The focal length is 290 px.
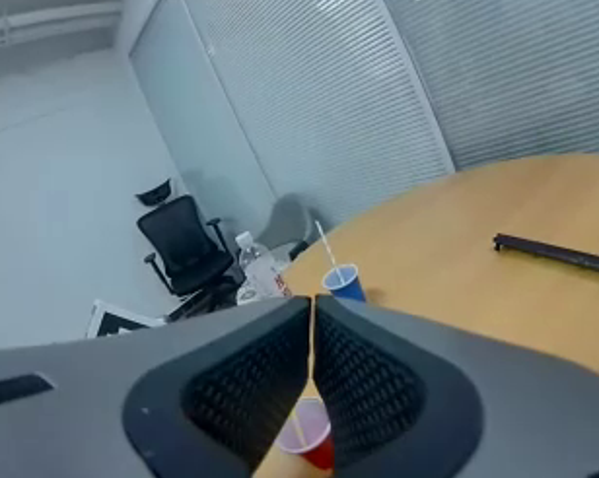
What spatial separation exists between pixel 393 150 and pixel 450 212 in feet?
1.784

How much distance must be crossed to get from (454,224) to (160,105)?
2432 mm

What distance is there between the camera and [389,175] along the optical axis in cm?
126.5

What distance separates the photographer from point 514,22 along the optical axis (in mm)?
621

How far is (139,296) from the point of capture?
2522 millimetres

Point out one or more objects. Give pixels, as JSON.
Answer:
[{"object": "pink cup", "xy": [308, 434]}]

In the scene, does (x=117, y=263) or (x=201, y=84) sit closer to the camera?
(x=201, y=84)

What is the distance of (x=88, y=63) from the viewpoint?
2.032m

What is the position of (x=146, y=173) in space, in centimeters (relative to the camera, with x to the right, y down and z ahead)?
(-138.5, -53.0, 247.4)

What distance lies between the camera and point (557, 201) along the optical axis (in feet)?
1.683

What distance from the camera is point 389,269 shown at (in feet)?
2.170

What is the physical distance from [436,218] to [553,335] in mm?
465

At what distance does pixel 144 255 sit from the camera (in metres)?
2.539

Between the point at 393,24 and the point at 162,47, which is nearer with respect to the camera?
the point at 393,24

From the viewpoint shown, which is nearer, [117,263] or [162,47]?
[162,47]

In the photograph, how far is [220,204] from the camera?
237.4cm

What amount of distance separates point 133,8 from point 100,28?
620 millimetres

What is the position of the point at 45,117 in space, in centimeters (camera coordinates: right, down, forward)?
(-215.3, -86.4, 190.8)
